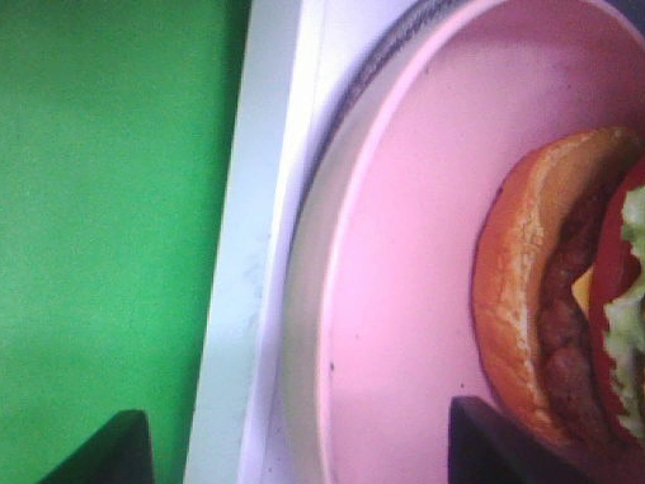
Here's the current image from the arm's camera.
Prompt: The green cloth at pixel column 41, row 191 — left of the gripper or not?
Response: yep

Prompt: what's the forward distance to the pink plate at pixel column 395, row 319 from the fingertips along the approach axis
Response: I'd say 0.080m.

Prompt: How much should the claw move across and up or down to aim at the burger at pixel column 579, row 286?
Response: Shift 0.084m to the right and 0.005m up.

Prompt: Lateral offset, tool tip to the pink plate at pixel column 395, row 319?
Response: 0.034m to the right, approximately.

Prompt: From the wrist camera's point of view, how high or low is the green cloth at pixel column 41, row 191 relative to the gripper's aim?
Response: Should be 0.033m up.

